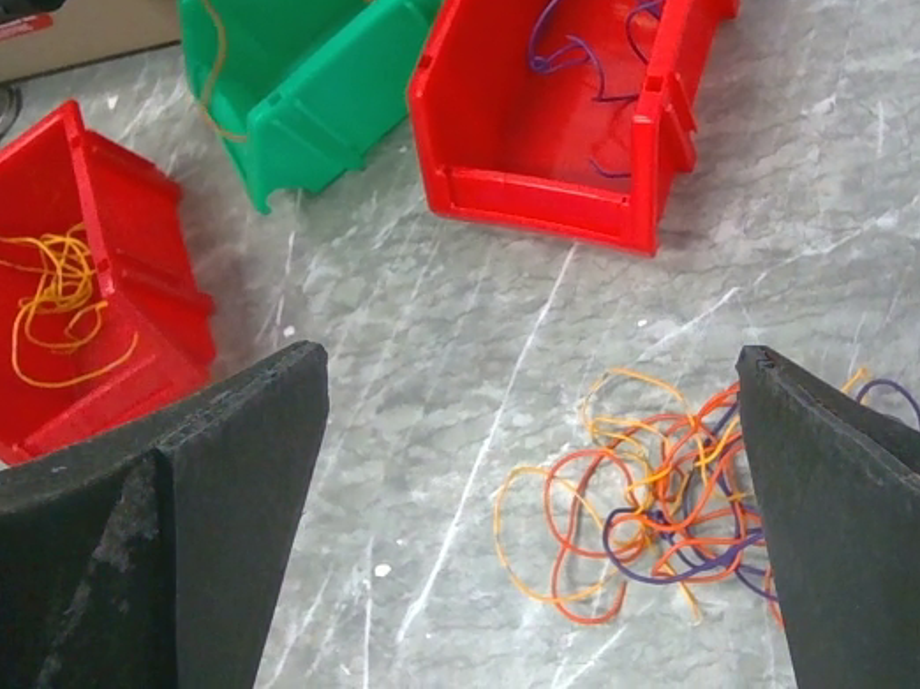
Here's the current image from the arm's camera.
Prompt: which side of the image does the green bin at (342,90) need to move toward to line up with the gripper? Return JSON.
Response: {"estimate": "right"}

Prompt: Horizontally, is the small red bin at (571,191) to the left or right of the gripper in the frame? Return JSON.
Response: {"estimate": "right"}

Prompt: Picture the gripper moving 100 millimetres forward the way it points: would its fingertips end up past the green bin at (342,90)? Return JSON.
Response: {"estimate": false}

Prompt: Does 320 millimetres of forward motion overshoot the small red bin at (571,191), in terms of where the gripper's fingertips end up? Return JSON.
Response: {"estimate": true}

